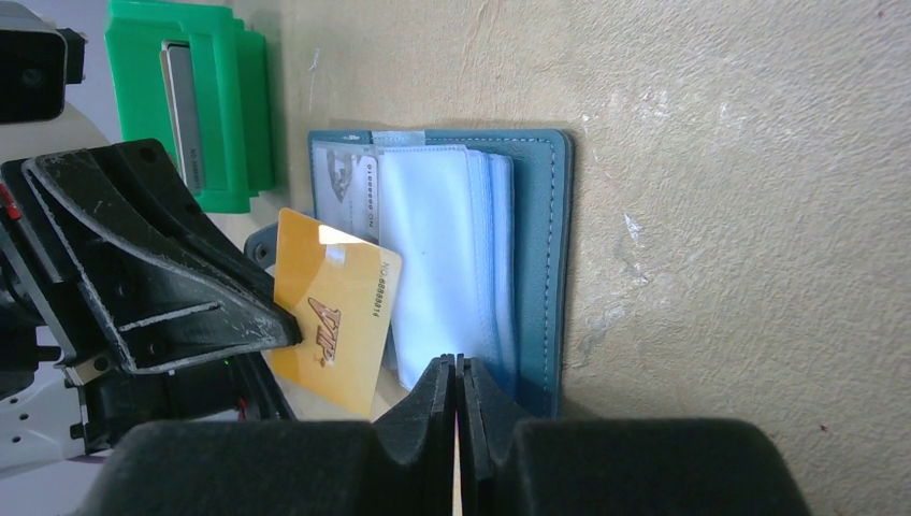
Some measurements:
If a waterline drawn on the image rose steadily from its bottom edge, which of the credit card at column 336, row 273 or the thin card at column 343, row 160 would it reach last?
the thin card
To drag a selection box from the center of the thin card at column 343, row 160 to the center of the credit card at column 336, row 273 in top-origin pixel coordinates, would the y displacement be negative or positive?
positive
Hand placement for shoving the thin card at column 343, row 160 away from the gripper: left or right side of it, from the camera's view?
right
